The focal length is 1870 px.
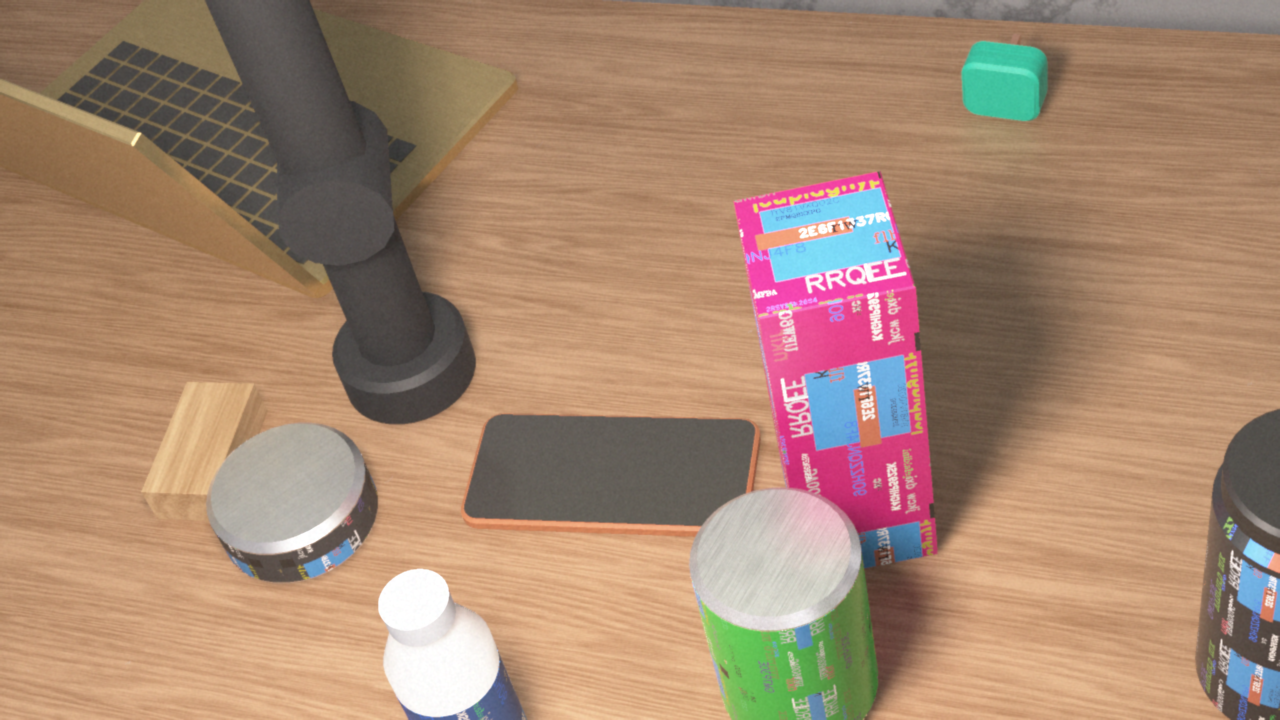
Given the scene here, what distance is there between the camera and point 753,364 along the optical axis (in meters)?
1.015

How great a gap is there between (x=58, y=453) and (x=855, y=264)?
1.671ft

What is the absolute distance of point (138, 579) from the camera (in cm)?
98.9

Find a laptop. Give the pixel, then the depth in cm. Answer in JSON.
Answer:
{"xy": [221, 134], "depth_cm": 119.9}

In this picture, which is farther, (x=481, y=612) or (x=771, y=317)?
(x=481, y=612)

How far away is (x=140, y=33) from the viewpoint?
1.288 meters

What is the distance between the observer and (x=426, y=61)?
121.5 cm

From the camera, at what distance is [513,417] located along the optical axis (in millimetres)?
1008

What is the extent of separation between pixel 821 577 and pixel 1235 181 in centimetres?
41.0

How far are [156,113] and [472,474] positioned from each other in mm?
398

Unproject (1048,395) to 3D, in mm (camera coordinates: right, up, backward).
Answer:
(211, -18, -967)

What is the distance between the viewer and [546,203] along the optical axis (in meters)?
1.125

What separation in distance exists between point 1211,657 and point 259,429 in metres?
0.522

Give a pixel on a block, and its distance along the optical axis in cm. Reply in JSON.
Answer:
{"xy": [200, 445], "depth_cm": 101.0}

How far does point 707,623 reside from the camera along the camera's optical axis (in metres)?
0.807

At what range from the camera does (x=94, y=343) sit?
111.2 cm

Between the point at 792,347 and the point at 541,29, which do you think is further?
the point at 541,29

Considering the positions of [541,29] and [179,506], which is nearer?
[179,506]

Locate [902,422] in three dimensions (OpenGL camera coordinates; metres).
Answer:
(0.117, -0.028, -0.836)
